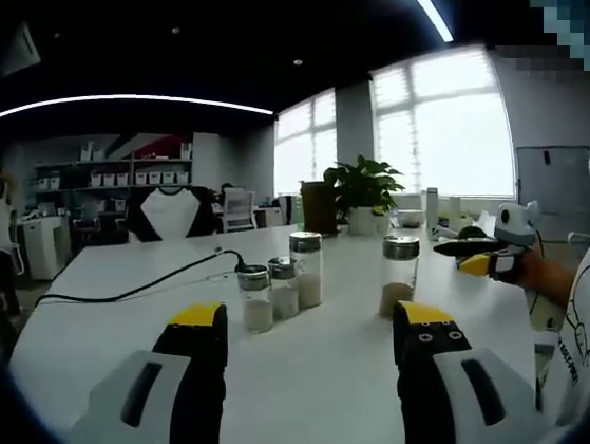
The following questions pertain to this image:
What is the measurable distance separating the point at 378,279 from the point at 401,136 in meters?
2.485

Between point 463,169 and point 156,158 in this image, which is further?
point 156,158

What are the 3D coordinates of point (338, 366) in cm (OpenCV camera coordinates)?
(4.6, 16.6, 21.0)

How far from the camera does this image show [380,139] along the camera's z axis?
259.4 centimetres

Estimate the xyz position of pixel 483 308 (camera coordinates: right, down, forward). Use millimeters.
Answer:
(312, 154, 249)

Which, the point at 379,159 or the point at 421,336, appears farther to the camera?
the point at 379,159

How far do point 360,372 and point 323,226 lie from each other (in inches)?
36.39

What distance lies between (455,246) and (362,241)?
1.894ft

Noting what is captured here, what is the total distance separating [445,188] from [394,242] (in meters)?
2.322

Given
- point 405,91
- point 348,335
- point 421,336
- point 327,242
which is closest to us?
point 421,336

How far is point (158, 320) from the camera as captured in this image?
28.4cm

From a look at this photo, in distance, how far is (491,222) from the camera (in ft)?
3.151

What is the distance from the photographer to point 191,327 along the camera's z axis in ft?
0.295

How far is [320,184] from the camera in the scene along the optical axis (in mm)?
1085

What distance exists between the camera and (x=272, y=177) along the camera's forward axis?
4594 mm

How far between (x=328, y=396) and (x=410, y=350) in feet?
0.509

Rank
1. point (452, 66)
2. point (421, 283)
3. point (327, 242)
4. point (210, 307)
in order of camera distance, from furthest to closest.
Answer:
point (452, 66) > point (327, 242) > point (421, 283) > point (210, 307)

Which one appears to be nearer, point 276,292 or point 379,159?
point 276,292

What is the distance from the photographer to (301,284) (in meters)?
0.355

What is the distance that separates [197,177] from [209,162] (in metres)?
0.490

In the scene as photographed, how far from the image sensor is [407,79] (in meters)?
2.090

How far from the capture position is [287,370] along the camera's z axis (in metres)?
0.209

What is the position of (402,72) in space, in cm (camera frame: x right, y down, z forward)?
(136.5, -191.6, 211.9)
